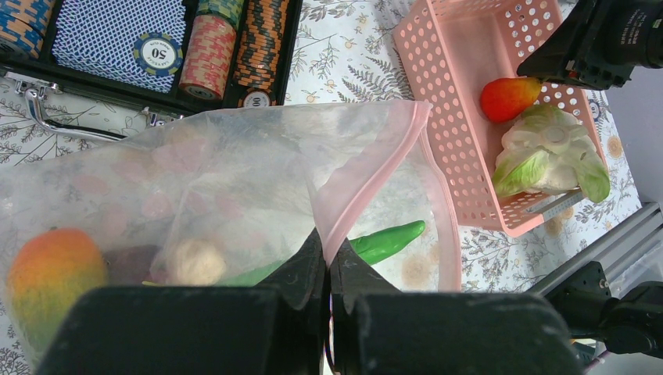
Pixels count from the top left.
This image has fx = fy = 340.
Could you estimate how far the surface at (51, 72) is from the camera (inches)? 10.3 inches
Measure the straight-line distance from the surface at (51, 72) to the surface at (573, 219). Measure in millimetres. 678 millimetres
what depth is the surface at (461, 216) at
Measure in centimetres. 41.8 centimetres
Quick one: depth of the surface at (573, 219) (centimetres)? 53.2 centimetres
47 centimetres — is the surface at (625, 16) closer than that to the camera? yes
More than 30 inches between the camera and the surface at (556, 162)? no
